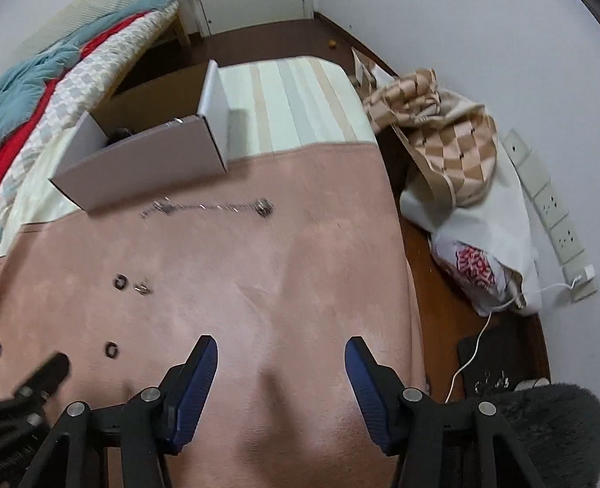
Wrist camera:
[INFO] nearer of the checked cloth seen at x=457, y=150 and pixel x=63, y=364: Pixel x=63, y=364
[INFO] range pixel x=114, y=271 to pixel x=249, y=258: 13 cm
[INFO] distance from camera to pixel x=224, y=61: 130 cm
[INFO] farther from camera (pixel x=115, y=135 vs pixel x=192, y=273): Pixel x=115, y=135
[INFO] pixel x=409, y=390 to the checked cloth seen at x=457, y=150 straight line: 66 cm
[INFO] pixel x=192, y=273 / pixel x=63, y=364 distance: 12 cm
